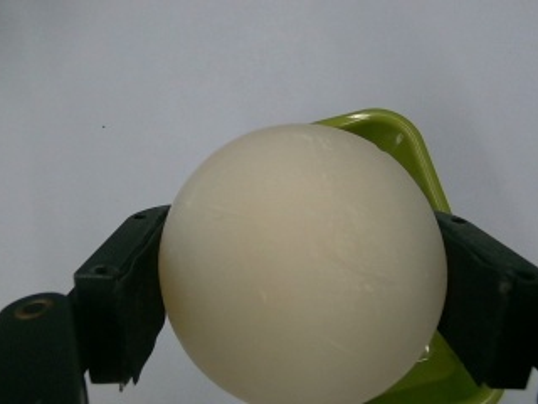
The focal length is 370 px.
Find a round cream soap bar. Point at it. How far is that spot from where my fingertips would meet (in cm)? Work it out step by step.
Where the fingertips would meet: at (285, 223), depth ~ 11.2 cm
Round cream soap bar: at (303, 261), depth ~ 7.2 cm
Forward = object depth - fingertip depth = 7.2 - 11.2 = -4.0 cm
Right of the fingertips ~ 0.0 cm
Down from the fingertips ~ 0.5 cm
Distance = sqrt(forward**2 + right**2 + down**2) = sqrt((-4.0)**2 + 0.0**2 + 0.5**2) = 4.0 cm
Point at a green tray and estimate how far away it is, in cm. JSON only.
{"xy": [436, 382], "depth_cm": 14.6}
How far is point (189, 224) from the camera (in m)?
0.078
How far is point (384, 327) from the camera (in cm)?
7.3
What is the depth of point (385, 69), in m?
0.211
